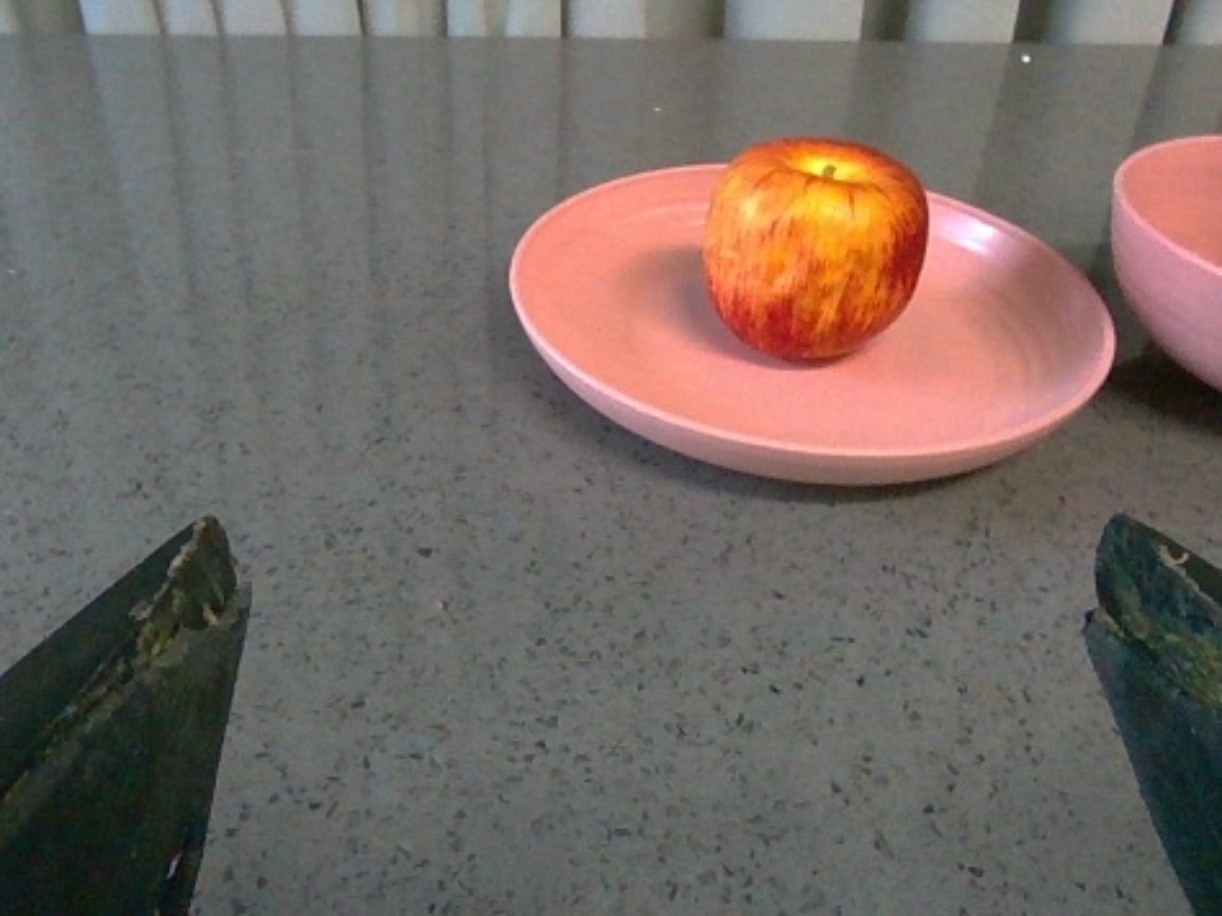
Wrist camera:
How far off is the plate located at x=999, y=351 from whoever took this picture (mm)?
338mm.
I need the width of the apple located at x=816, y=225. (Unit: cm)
6.7cm.
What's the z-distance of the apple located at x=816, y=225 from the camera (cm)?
30.0cm.
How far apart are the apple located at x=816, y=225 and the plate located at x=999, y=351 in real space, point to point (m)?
0.088m.
